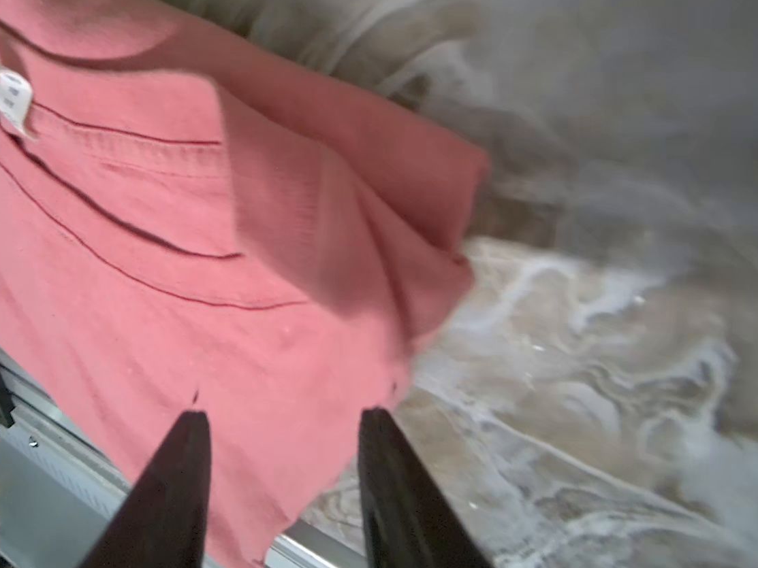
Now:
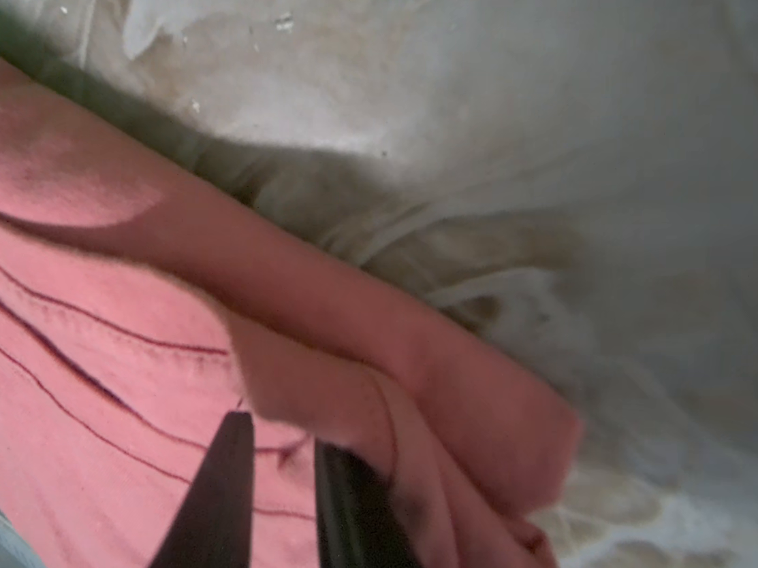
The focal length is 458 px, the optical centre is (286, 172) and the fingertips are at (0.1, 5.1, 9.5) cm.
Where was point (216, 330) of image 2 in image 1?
[212, 115]
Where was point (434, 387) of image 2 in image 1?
[376, 152]
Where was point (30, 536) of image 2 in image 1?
[71, 407]
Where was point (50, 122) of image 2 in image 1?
out of view
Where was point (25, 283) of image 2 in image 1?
[71, 117]
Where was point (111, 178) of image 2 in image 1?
[138, 18]
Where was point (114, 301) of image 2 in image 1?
[138, 110]
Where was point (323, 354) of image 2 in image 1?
[292, 132]
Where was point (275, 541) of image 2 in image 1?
[270, 332]
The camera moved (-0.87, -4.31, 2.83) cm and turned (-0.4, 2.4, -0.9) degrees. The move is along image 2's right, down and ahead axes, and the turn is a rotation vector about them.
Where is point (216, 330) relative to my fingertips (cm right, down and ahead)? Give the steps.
Match in image 1: (212, 115)
Lens distortion: small
With the camera's turn undone = (212, 115) rotated by (0.4, -2.4, 0.9) degrees = (193, 110)
Parallax in y = 110 - 330 = -220 px
Pixels from centre = 110 - 172 = -62 px
Depth = (focal length · move down - pixels from centre · move ahead) / parallax = (458 · (-4.31) - (-62) · 2.83) / (-220) = (-1973.98 - (-175.46)) / (-220) = -1798.52 / (-220) = 8.2 cm
Right of the camera ≈ -1.2 cm
Down from the camera ≈ 2.6 cm
From the fingertips = (right, down, depth) - fingertips = (-1.2, 2.6, 8.2) - (0.1, 5.1, 9.5) = (-1.3, -2.5, -1.3) cm
If I closed now, would that point be between the fingertips? no
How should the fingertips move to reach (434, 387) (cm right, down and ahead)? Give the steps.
Match in image 1: (376, 152)
Lens distortion: small
With the camera's turn undone = (376, 152) rotated by (0.4, -2.4, 0.9) degrees = (357, 150)
Parallax in y = 150 - 387 = -237 px
Pixels from centre = 150 - 172 = -22 px
Depth = (focal length · move down - pixels from centre · move ahead) / parallax = (458 · (-4.31) - (-22) · 2.83) / (-237) = (-1973.98 - (-62.26)) / (-237) = -1911.72 / (-237) = 8.1 cm
Right of the camera ≈ 2.6 cm
Down from the camera ≈ 3.5 cm
From the fingertips = (right, down, depth) - fingertips = (2.6, 3.5, 8.1) - (0.1, 5.1, 9.5) = (2.5, -1.6, -1.4) cm
If I closed now, would that point be between the fingertips? no
